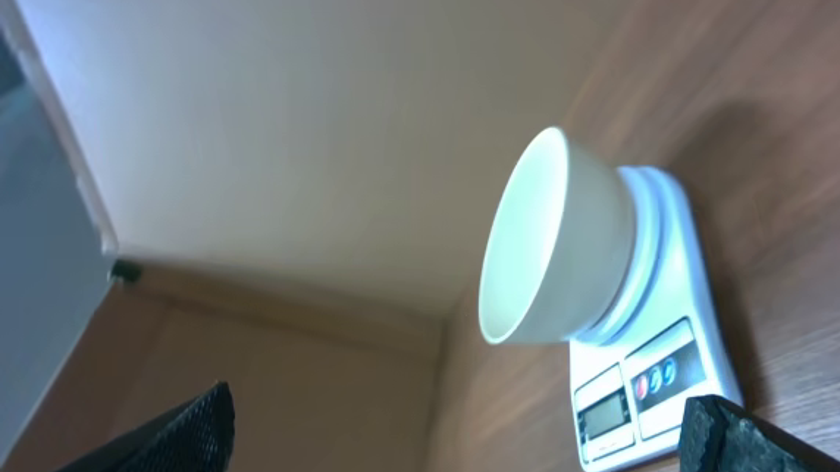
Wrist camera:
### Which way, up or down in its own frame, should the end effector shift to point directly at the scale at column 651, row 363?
Down

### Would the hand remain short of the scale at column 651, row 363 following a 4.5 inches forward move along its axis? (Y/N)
Y

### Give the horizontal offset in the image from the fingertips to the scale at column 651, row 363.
Right by 11.5 centimeters

